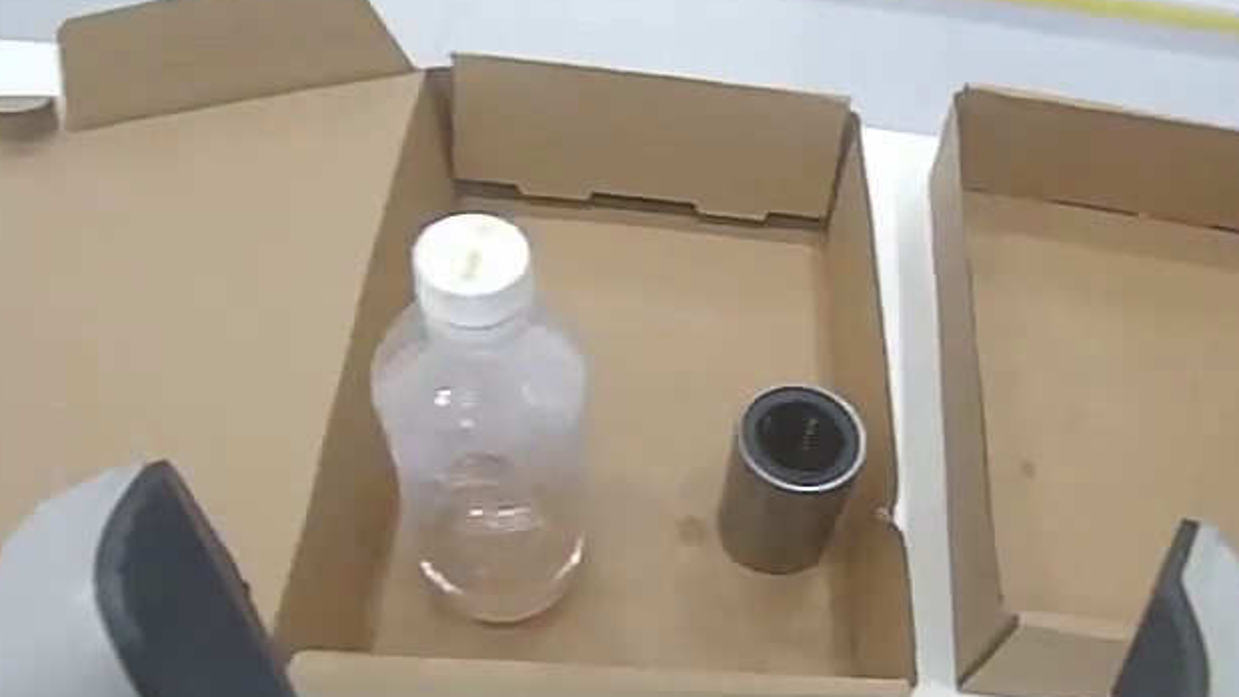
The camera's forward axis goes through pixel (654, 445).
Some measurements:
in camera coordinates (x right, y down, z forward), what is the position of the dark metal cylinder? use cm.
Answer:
(4.5, -1.1, 38.4)
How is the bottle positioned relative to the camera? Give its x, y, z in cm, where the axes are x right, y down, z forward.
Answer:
(-6.2, -2.7, 27.6)
